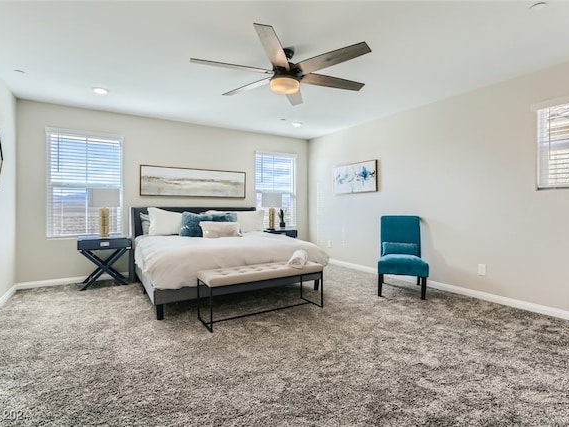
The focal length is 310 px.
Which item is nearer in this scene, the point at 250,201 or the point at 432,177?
the point at 432,177

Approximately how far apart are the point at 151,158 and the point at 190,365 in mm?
3845

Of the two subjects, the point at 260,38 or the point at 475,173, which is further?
the point at 475,173

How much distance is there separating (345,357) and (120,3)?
3.00 metres

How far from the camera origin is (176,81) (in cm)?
361

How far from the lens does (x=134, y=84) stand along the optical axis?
3709mm

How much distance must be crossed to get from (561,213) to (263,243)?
3.13 metres

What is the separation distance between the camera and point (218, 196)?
5692mm

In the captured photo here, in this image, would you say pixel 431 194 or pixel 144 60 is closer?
pixel 144 60

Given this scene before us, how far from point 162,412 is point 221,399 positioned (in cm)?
31

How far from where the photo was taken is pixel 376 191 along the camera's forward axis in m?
5.08

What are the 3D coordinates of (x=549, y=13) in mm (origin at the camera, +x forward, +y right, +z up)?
(2245, 1949, 1470)

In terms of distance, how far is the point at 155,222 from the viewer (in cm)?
464

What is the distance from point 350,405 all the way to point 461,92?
3.82 meters

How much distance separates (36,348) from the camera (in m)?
2.48

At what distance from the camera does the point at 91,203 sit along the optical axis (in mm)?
4349

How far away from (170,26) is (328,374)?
2856 millimetres

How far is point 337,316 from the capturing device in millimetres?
3115

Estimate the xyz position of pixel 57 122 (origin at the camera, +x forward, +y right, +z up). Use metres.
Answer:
(4.49, -3.18, 1.28)

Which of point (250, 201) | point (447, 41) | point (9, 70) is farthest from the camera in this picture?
point (250, 201)

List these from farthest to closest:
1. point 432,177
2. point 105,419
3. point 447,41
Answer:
point 432,177 > point 447,41 > point 105,419

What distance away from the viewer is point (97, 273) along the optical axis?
449 centimetres

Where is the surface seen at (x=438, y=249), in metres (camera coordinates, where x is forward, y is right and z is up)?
(4.18, 2.09, -0.49)
